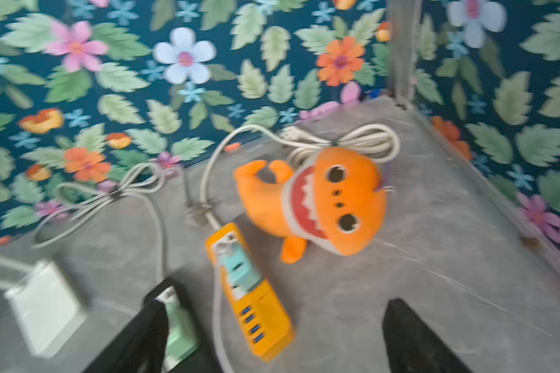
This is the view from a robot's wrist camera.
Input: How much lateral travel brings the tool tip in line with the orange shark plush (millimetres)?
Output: Roughly 62 mm to the right.
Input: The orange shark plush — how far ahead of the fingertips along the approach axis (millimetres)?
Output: Approximately 203 mm.
